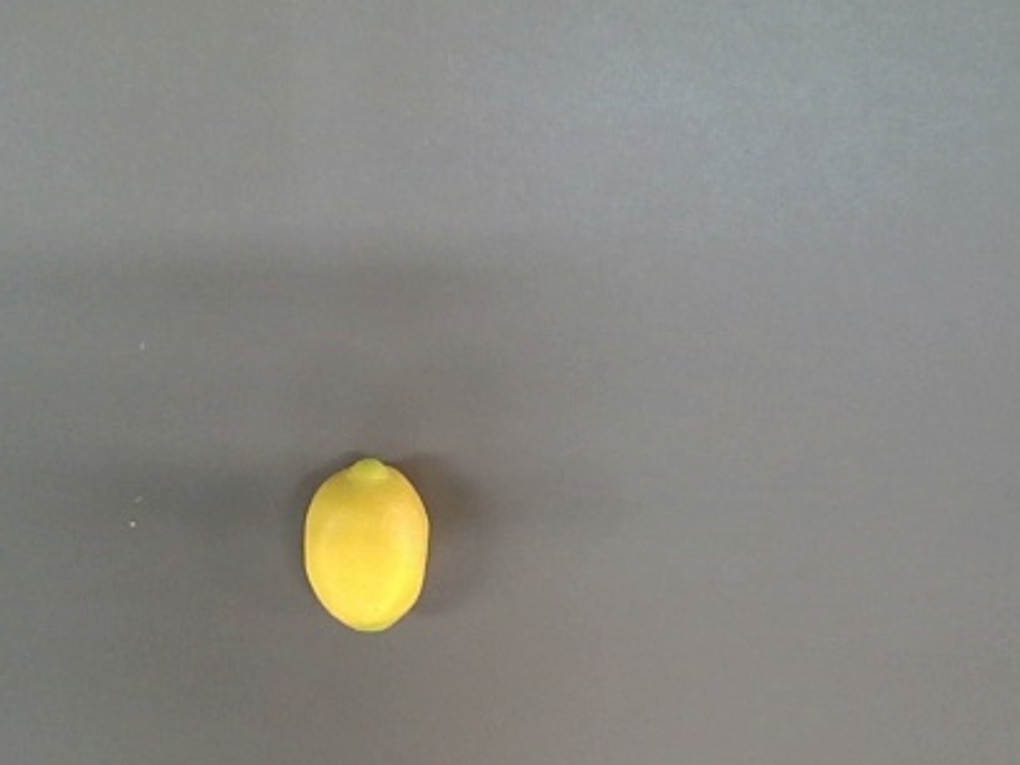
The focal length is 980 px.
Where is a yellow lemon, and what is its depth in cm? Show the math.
Position in the image: (365, 520)
Endpoints: (366, 459), (366, 629)
Span in pixels = 629 - 459 = 170 px
True span ≈ 8.5 cm
Distance = focal length · true span / span in pixels = 980 · 8.5 / 170 = 49.0 cm
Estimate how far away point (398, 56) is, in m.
0.456
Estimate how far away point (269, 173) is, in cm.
47.2
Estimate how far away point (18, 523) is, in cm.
52.7
